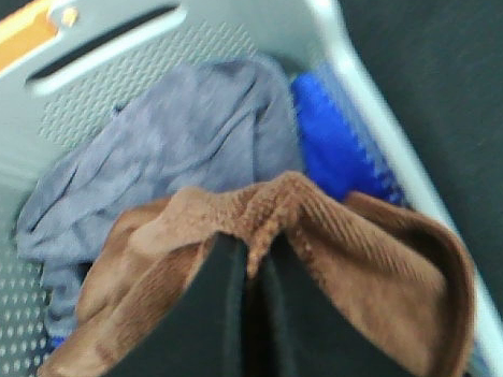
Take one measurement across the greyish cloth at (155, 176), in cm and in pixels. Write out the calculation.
Real size ≈ 22.7 cm
Edge pixels: (36, 261), (287, 82)
Size in pixels = √((287 − 36)² + (261 − 82)²) = 308 px
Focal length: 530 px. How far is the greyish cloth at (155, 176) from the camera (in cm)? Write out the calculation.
Distance = focal length × real size ÷ size in pixels = 530 × 22.7 ÷ 308 = 39.1 cm
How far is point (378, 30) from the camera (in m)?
0.45
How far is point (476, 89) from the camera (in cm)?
42.3
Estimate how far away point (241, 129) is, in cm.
39.5
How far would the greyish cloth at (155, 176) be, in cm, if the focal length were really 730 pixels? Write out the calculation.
Distance = focal length × real size ÷ size in pixels = 730 × 22.7 ÷ 308 = 53.8 cm
